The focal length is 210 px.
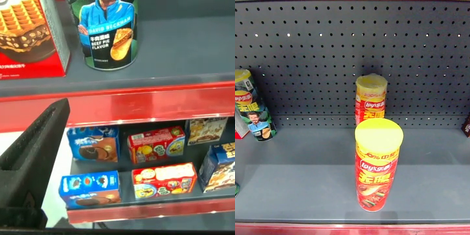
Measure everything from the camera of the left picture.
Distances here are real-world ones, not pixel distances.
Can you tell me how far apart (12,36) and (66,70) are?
6.3 cm

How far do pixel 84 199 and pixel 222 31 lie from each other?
445 mm

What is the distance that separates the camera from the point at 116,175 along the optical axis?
498 mm

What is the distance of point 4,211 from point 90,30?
0.632 ft

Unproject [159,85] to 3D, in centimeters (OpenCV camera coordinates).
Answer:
(4.7, -3.5, 23.4)

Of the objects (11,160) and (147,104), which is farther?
(147,104)

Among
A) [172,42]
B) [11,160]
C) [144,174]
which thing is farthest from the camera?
[144,174]

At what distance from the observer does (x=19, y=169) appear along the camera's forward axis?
8.1cm

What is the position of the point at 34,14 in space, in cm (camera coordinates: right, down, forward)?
(-7.5, -9.3, 20.0)

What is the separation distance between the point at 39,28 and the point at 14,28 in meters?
0.02

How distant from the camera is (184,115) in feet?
0.79

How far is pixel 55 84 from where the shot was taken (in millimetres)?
244

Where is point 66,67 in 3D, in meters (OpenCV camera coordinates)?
(-0.060, -0.059, 0.258)

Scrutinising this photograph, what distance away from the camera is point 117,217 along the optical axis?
55.5cm

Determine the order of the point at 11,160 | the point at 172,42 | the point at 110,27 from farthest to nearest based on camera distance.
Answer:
the point at 172,42, the point at 110,27, the point at 11,160

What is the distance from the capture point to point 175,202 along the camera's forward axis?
0.53 m

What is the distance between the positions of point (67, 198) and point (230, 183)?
1.310 ft

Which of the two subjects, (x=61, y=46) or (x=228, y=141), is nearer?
(x=61, y=46)

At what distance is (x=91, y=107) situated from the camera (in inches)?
9.49

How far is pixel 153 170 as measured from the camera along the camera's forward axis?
0.50 metres

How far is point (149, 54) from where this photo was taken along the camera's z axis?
0.862 feet

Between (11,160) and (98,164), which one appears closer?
(11,160)

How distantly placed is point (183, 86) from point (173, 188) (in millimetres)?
355
